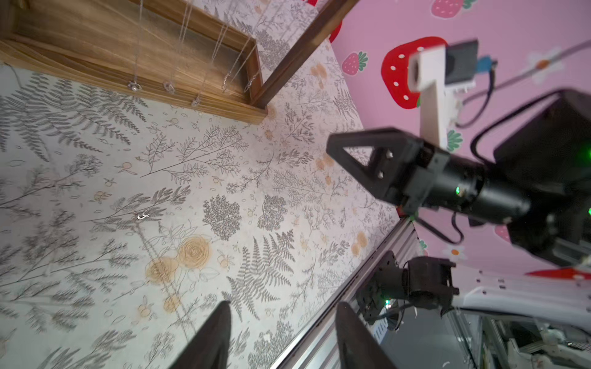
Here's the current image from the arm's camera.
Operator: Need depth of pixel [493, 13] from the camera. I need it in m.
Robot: Somewhere near 0.465 metres.
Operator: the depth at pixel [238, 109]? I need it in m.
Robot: Looks like 0.331 metres.
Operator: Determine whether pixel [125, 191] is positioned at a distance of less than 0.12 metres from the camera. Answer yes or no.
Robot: no
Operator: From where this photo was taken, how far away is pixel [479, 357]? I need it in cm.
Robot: Looks like 71.8 centimetres.
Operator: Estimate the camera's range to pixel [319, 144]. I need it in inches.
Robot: Approximately 18.8 inches.
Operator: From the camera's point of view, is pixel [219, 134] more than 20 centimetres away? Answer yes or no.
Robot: yes
